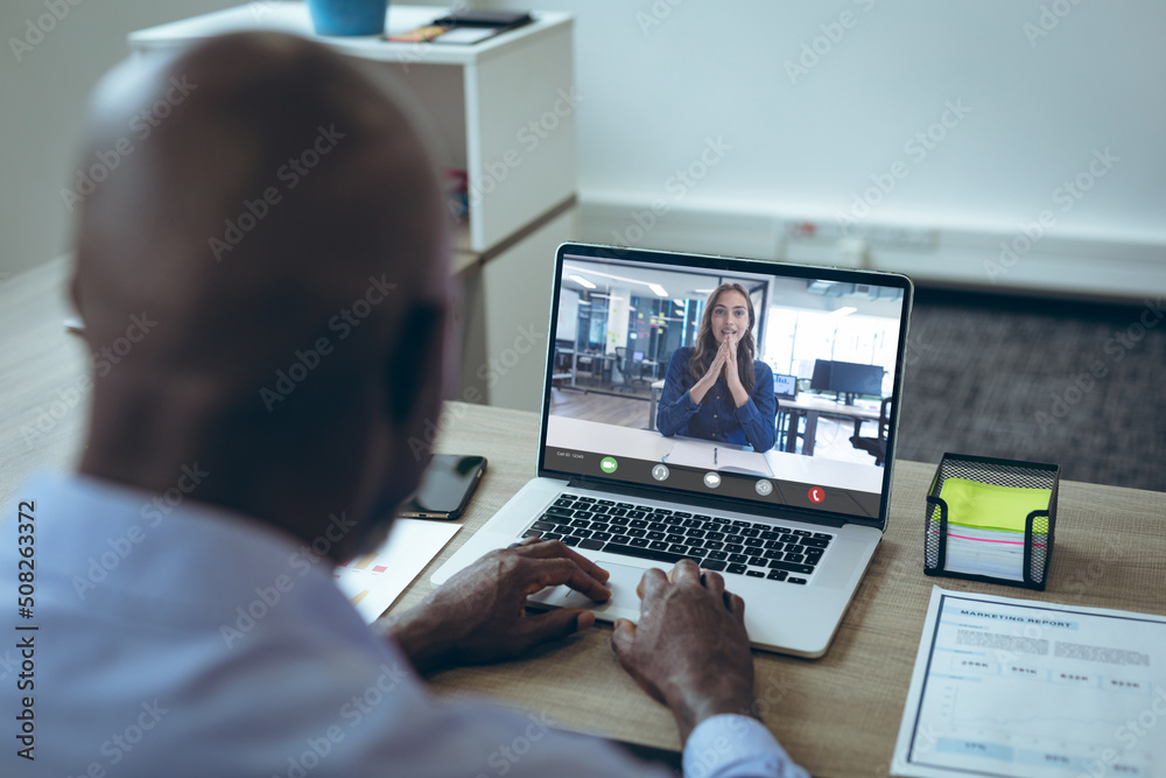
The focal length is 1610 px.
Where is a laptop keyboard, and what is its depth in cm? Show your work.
Pixel: (683, 537)
Edge pixels: (539, 518), (821, 558)
Apparent size = sqrt((821 - 539)^2 + (558 - 518)^2) = 285 px
True size: about 26.6 cm
Depth = focal length * true size / apparent size = 1610 * 26.6 / 285 = 150.3 cm
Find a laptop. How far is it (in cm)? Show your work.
Pixel: (694, 474)
Edge pixels: (638, 617), (753, 260)
Apparent size = sqrt((753 - 638)^2 + (617 - 260)^2) = 375 px
True size: about 35.6 cm
Depth = focal length * true size / apparent size = 1610 * 35.6 / 375 = 152.8 cm
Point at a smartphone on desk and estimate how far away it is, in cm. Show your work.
Pixel: (445, 488)
Edge pixels: (407, 518), (483, 456)
Apparent size = sqrt((483 - 407)^2 + (518 - 456)^2) = 98 px
True size: about 9.7 cm
Depth = focal length * true size / apparent size = 1610 * 9.7 / 98 = 159.4 cm
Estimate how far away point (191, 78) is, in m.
1.00
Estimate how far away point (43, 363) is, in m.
1.95
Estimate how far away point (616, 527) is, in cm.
152.4
